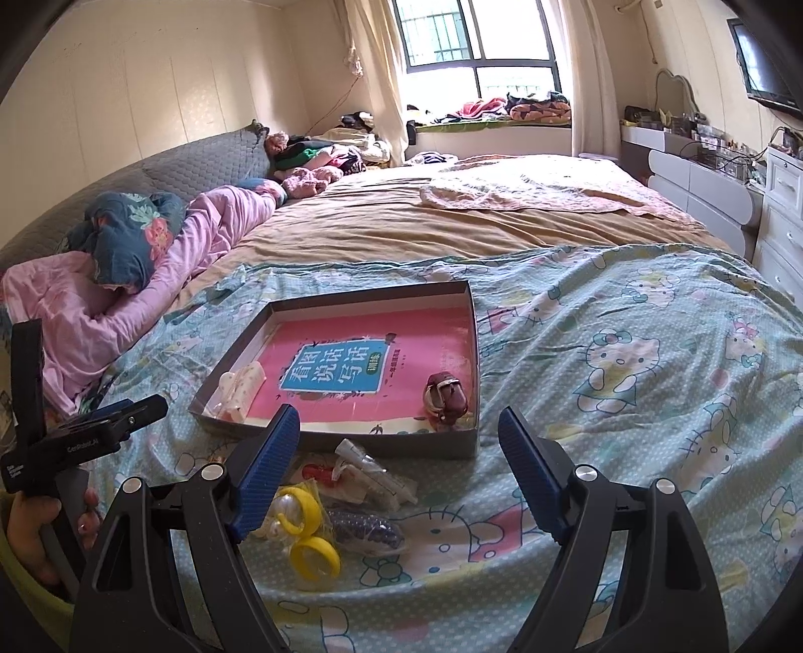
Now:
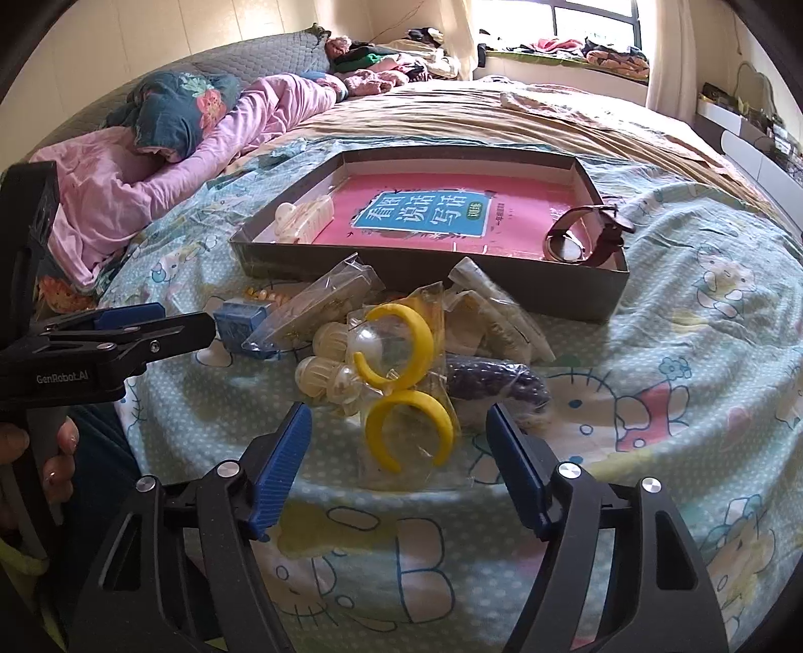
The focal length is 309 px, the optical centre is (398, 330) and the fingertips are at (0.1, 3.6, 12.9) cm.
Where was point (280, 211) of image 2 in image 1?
[222, 380]
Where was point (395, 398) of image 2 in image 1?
[301, 543]
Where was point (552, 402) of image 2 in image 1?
[407, 539]
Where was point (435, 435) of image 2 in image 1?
[328, 564]
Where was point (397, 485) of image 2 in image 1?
[317, 588]
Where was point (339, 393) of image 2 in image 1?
[274, 536]
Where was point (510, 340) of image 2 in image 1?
[382, 493]
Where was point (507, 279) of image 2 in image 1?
[382, 445]
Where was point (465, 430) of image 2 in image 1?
[357, 554]
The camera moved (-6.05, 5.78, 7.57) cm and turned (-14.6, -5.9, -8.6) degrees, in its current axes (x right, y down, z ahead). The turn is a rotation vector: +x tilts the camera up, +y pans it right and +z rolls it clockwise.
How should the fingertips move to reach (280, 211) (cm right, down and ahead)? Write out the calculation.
Match in image 1: (222, 380)
Lens distortion: too large to triangulate
Depth by eye: about 25.6 cm
Right of the camera: about -10.9 cm
Down from the camera: about -11.0 cm
From the fingertips = (right, down, depth) - fingertips = (-10.9, -11.0, 25.6) - (0.1, 3.6, 12.9) = (-11.0, -14.6, 12.7) cm
If I closed now, would that point be between the fingertips? no
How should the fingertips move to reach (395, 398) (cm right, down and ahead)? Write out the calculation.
Match in image 1: (301, 543)
Lens distortion: too large to triangulate
Depth by eye: about 11.9 cm
Right of the camera = (x - centre x) * depth / focal length = (395 - 398) * 11.9 / 309 = -0.1 cm
Down from the camera = (y - centre y) * depth / focal length = (398 - 330) * 11.9 / 309 = 2.6 cm
From the fingertips = (right, down, depth) - fingertips = (-0.1, 2.6, 11.9) - (0.1, 3.6, 12.9) = (-0.2, -1.0, -1.0) cm
If I closed now, would that point be between the fingertips? maybe
